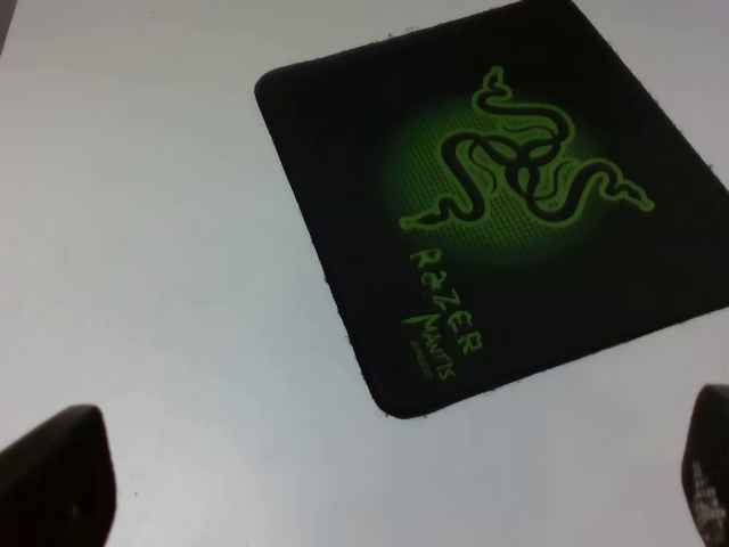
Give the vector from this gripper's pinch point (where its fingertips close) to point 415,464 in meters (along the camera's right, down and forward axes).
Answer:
(0.019, 0.065, 0.230)

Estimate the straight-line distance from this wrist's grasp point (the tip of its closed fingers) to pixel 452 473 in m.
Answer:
0.24

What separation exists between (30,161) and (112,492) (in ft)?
1.45

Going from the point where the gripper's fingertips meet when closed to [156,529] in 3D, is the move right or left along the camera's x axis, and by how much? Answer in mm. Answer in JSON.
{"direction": "left", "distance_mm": 36}

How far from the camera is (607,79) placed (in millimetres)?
485

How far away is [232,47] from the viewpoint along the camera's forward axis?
521 millimetres

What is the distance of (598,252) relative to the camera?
0.41 metres

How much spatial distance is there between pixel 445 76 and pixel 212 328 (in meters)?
0.24

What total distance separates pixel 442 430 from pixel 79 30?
418 mm

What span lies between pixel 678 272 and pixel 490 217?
11.2 centimetres

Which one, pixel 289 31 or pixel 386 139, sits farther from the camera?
pixel 289 31

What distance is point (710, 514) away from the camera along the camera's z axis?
0.09 meters

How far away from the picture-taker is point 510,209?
43.0 centimetres

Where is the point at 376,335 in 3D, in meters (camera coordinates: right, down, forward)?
(0.003, 0.033, 0.390)

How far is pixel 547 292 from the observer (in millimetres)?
399

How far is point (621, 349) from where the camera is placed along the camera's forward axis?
381 mm

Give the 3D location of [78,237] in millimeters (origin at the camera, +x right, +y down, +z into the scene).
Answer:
(-185, -25, 438)

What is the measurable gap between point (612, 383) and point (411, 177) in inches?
6.95

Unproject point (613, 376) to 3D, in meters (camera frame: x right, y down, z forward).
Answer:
(0.130, 0.053, 0.373)

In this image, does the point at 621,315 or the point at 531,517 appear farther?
the point at 621,315

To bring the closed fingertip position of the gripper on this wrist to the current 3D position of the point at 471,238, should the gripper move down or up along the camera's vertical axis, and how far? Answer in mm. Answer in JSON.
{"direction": "up", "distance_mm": 54}

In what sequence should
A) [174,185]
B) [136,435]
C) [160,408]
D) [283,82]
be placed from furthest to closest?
[283,82]
[174,185]
[160,408]
[136,435]

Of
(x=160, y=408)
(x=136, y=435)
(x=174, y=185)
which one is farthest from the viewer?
(x=174, y=185)

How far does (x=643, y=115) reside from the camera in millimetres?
466

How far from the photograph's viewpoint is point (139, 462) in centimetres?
9.8

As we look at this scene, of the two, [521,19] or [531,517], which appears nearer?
[531,517]

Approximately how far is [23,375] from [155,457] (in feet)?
1.09
